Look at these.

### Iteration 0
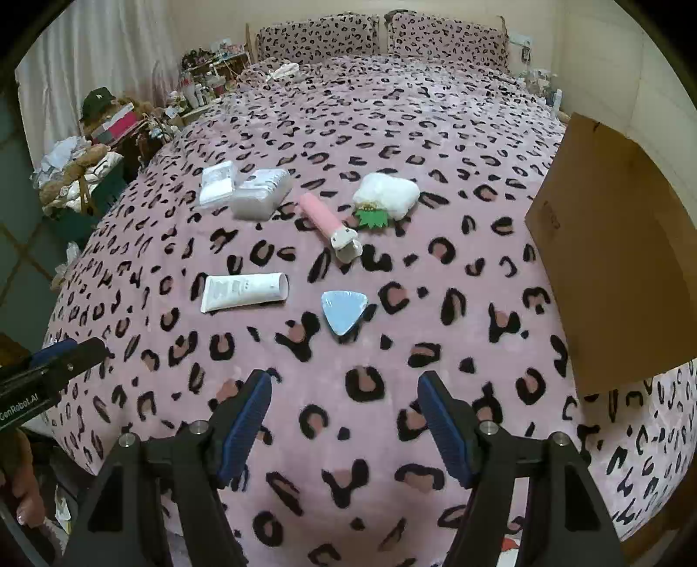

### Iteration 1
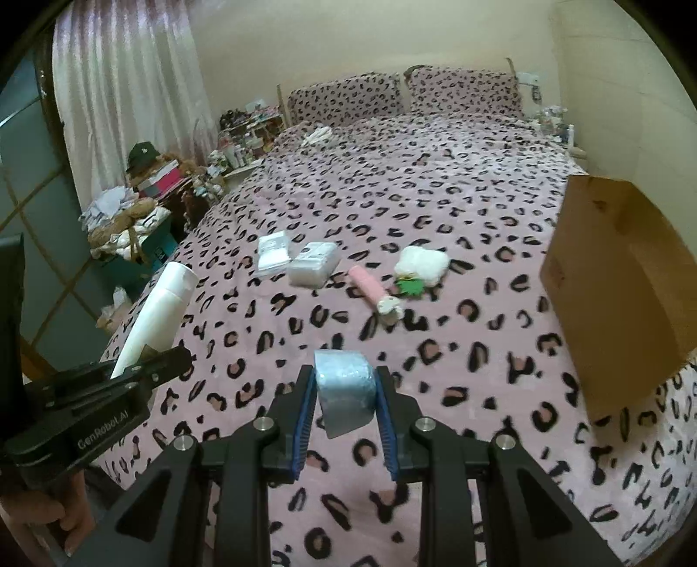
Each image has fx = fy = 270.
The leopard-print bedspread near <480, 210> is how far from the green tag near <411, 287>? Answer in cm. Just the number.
26.7
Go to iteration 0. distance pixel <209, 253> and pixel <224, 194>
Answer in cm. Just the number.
10.9
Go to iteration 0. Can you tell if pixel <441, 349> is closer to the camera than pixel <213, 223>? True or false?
true
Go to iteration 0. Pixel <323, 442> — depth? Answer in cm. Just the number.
20.1
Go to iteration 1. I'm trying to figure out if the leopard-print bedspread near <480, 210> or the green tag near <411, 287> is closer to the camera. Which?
green tag
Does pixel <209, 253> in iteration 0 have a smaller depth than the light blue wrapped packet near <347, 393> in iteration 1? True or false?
false
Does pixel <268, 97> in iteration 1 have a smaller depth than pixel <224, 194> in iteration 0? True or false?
false
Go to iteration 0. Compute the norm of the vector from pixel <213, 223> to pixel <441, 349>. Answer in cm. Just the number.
33.7
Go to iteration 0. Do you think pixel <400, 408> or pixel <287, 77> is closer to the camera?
pixel <400, 408>
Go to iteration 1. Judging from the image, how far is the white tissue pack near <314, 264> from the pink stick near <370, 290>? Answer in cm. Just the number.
10.7
